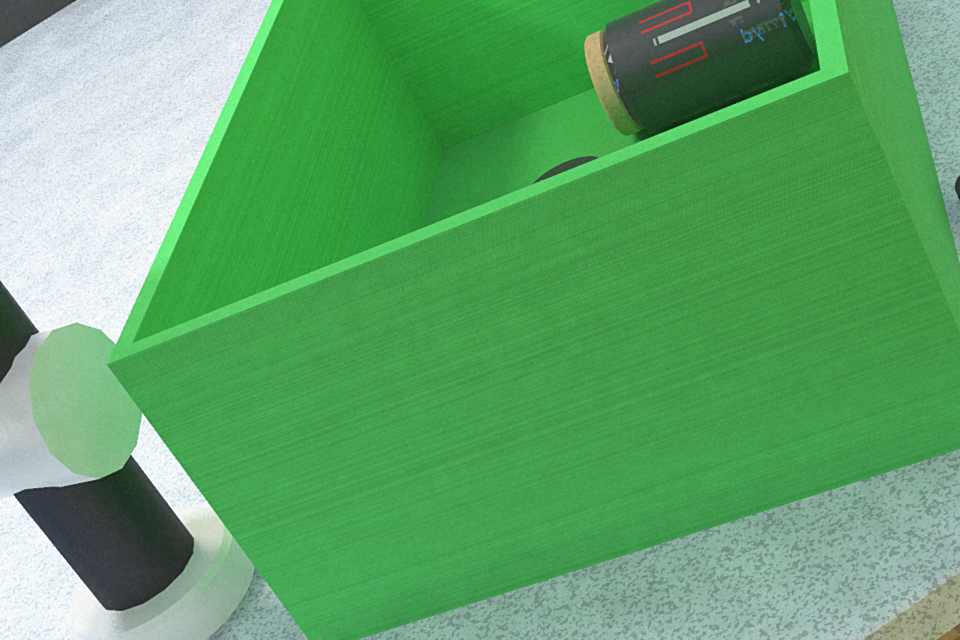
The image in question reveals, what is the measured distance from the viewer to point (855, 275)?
0.840 metres

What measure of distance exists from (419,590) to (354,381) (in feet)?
0.473

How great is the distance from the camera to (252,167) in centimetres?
112.7

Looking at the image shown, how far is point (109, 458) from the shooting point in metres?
1.025

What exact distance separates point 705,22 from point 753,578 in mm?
505

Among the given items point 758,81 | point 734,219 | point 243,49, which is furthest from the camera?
point 243,49

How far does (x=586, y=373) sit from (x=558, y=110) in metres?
0.593

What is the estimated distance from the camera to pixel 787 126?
2.622 ft

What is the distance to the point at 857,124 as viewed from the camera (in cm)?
79.5

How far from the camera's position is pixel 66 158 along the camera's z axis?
1976mm

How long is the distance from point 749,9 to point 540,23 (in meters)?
0.224

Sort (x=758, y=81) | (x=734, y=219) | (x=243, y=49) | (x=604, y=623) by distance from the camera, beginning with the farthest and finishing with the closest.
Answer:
(x=243, y=49) > (x=758, y=81) > (x=604, y=623) > (x=734, y=219)

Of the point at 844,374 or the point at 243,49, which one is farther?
the point at 243,49

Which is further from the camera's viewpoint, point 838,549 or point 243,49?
point 243,49

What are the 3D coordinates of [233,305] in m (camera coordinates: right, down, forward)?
(-0.125, -0.007, 0.893)

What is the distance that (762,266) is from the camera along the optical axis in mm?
841

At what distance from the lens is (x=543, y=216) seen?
837 millimetres

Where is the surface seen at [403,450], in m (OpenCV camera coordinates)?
(-0.040, 0.068, 0.923)

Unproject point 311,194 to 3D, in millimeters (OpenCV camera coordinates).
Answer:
(-114, -85, 1200)

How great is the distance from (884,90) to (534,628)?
13.43 inches

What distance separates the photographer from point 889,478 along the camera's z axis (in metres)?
0.899

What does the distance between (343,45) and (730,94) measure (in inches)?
11.81

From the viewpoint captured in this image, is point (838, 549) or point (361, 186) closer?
point (838, 549)
